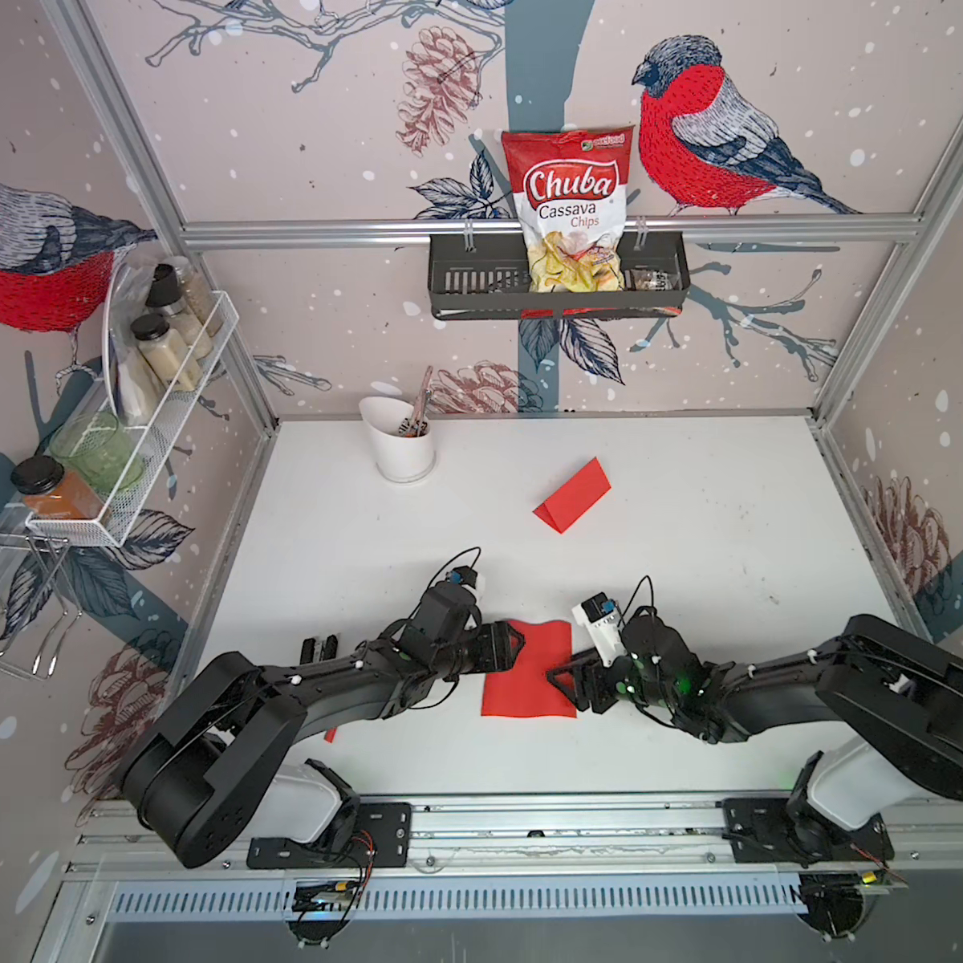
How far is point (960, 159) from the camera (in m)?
0.85
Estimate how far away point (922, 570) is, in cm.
99.3
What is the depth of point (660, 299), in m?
0.91
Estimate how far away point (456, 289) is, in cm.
94.3
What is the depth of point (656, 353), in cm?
119.0
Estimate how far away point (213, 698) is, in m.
0.46
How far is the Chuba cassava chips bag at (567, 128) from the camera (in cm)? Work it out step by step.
True size ≈ 18.3 cm
Endpoints: (501, 132), (633, 124)
Size in the image = sqrt((633 - 501)^2 + (132 - 124)^2) = 132 px
Focal length ≈ 580 px
Depth = focal length * true size / size in the image = 580 * 18.3 / 132 = 80.4 cm
